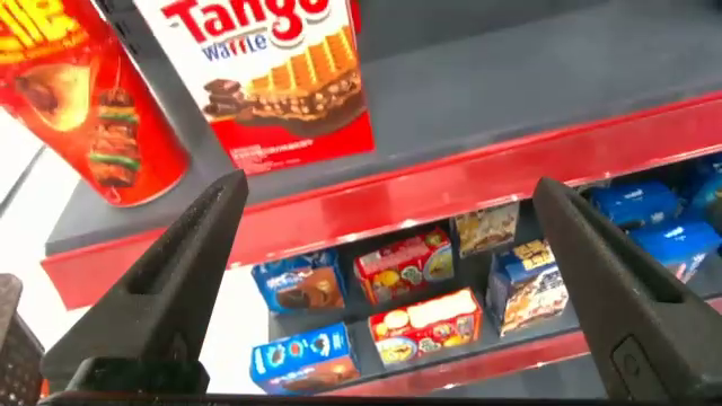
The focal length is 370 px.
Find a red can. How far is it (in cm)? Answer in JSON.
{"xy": [73, 90], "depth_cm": 19.2}
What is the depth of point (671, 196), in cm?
47.3
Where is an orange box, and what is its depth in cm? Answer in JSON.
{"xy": [426, 326], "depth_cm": 46.1}
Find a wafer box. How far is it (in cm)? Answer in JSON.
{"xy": [262, 52], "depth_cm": 18.2}
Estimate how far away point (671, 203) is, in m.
0.473
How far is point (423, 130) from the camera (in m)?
0.240
